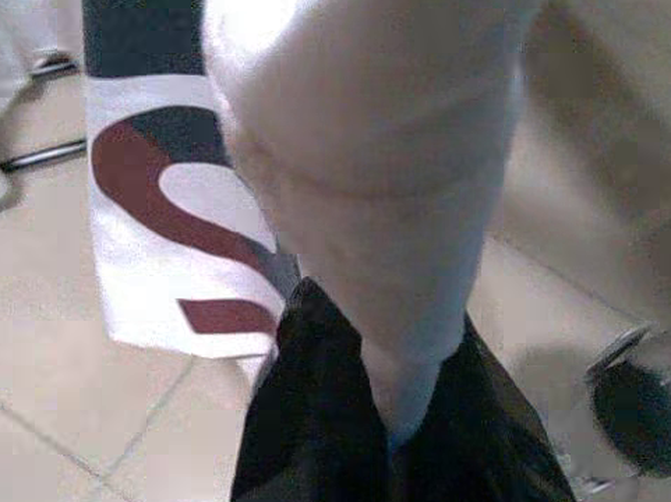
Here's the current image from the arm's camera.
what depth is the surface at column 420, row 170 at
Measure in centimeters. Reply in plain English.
Looking through the camera, the surface at column 420, row 170 is about 6.6 cm away.
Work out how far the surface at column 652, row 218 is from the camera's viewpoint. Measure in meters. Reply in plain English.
The distance between the lens and the surface at column 652, row 218 is 0.894 m.
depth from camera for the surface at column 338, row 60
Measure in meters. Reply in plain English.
Looking through the camera, the surface at column 338, row 60 is about 0.063 m away.
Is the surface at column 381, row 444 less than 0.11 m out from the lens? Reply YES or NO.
YES.
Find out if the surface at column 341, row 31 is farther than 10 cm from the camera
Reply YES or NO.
NO.
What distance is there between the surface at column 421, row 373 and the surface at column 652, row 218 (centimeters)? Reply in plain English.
The real-world distance between the surface at column 421, row 373 and the surface at column 652, row 218 is approximately 96.7 cm.
